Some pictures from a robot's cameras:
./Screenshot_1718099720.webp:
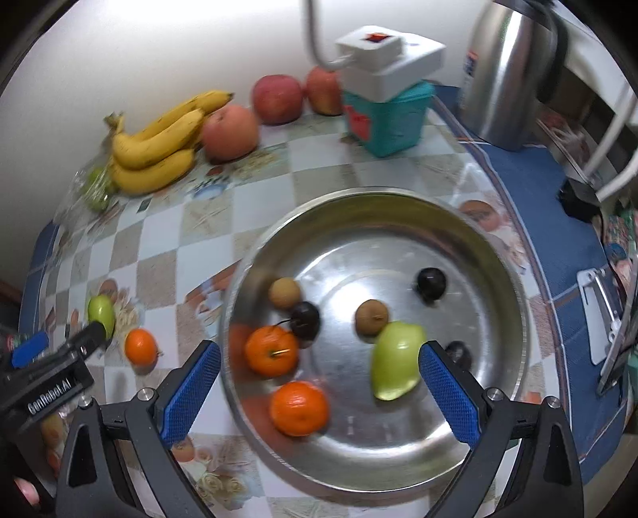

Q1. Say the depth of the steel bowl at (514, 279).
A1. From the look of it, the steel bowl at (514, 279) is 0.146 m from the camera.

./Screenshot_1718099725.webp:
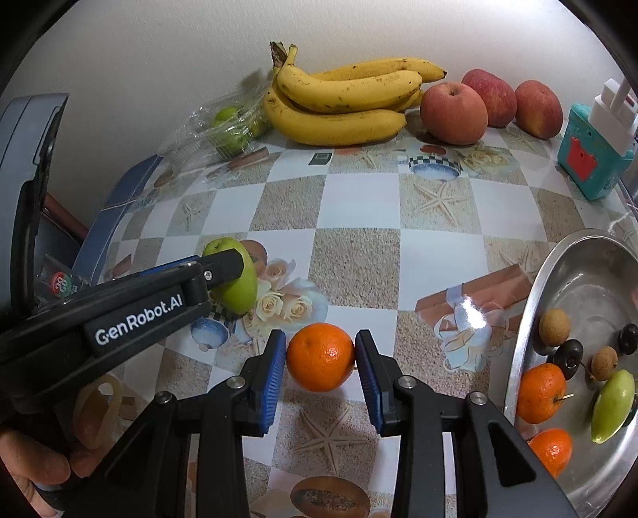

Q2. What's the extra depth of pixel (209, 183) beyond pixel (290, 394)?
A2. The range offset of pixel (209, 183) beyond pixel (290, 394) is 0.129 m.

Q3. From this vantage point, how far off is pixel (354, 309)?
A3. From the lens, pixel (354, 309) is about 0.162 m away.

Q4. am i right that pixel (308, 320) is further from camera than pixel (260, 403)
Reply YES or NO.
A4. YES.

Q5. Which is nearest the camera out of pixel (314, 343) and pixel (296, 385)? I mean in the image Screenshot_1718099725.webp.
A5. The nearer to the camera, of pixel (314, 343) and pixel (296, 385), is pixel (314, 343).

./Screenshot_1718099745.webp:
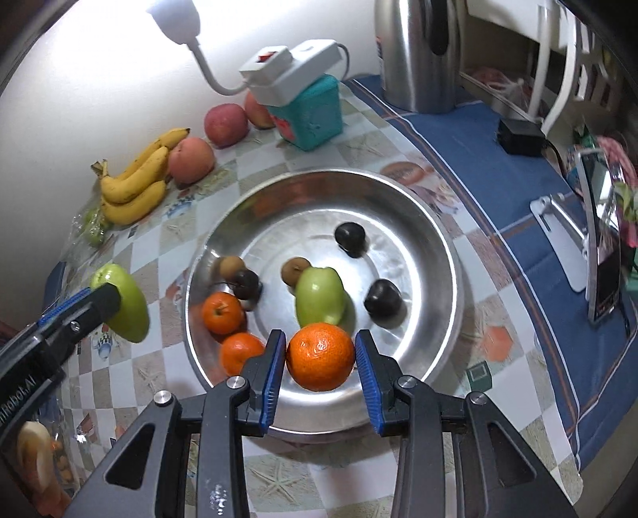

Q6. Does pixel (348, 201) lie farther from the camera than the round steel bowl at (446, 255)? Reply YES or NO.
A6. YES.

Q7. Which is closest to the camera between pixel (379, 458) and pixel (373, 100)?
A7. Of pixel (379, 458) and pixel (373, 100), nearest the camera position is pixel (379, 458).

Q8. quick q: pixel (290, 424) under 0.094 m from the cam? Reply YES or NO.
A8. NO.

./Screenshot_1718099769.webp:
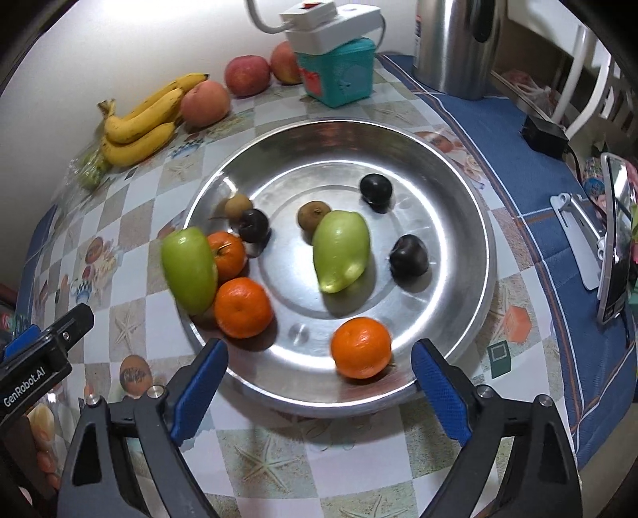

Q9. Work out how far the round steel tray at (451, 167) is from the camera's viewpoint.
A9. The round steel tray at (451, 167) appears at a camera distance of 0.159 m.

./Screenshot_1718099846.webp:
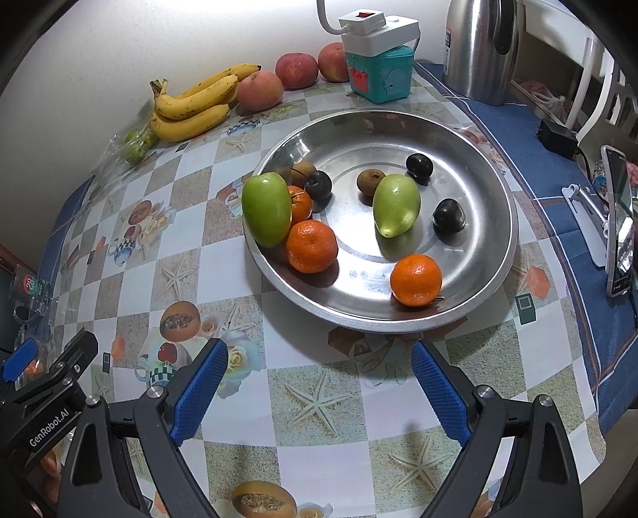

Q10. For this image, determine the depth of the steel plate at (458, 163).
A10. The camera is separated from the steel plate at (458, 163) by 0.200 m.

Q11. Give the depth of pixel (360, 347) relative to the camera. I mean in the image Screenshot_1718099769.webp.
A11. The depth of pixel (360, 347) is 0.127 m.

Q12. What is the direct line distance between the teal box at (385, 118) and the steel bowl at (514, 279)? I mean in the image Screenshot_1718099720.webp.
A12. Measured in 3D, the distance from the teal box at (385, 118) to the steel bowl at (514, 279) is 0.182 m.

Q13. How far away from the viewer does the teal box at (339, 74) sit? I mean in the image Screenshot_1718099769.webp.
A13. The scene depth at the teal box at (339, 74) is 0.204 m.

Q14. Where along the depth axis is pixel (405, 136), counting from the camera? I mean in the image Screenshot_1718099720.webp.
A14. From the look of it, pixel (405, 136) is 0.223 m from the camera.

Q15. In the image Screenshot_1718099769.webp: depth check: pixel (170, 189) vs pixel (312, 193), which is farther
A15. Given pixel (170, 189) and pixel (312, 193), the farther one from the lens is pixel (170, 189).

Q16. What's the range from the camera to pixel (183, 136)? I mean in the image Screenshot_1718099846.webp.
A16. From the look of it, pixel (183, 136) is 0.318 m from the camera.

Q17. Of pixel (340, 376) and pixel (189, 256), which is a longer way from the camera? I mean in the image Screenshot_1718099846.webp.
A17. Out of pixel (340, 376) and pixel (189, 256), the one further from the camera is pixel (189, 256).

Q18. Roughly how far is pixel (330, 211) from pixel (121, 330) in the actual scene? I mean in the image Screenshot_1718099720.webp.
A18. distance from pixel (330, 211) to pixel (121, 330) is roughly 0.265 m

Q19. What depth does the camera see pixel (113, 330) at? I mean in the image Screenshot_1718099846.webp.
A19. Pixel (113, 330) appears at a camera distance of 0.213 m.

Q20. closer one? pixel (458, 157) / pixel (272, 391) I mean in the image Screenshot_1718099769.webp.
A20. Looking at pixel (458, 157) and pixel (272, 391), what sits nearer the lens is pixel (272, 391).

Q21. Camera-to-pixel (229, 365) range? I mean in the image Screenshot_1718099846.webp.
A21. The range from the camera to pixel (229, 365) is 0.176 m.

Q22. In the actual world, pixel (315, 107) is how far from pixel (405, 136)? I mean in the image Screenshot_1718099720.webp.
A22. The actual distance between pixel (315, 107) and pixel (405, 136) is close to 0.136 m.

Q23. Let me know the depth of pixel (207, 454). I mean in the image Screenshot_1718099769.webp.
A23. The z-distance from the camera to pixel (207, 454) is 0.138 m.

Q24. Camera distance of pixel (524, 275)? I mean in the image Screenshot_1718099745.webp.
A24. In camera coordinates, pixel (524, 275) has a depth of 0.167 m.

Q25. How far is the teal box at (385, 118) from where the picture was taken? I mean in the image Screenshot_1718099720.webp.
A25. Seen from the camera, the teal box at (385, 118) lies at a depth of 0.190 m.

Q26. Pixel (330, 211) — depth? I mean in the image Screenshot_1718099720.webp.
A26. The camera is separated from pixel (330, 211) by 0.193 m.

